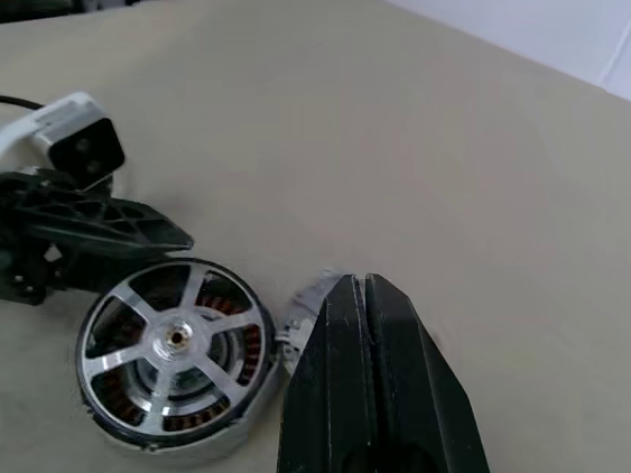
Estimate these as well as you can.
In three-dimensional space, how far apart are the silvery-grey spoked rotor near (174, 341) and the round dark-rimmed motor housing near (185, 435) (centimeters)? 3.9 centimeters.
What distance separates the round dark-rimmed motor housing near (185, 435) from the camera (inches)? 6.8 inches.
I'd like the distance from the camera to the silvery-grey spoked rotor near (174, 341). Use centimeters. 19.2 centimeters.
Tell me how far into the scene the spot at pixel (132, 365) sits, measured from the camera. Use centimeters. 18.8 centimeters.
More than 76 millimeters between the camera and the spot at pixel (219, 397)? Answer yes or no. Yes.
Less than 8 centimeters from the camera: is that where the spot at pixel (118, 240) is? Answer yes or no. No.
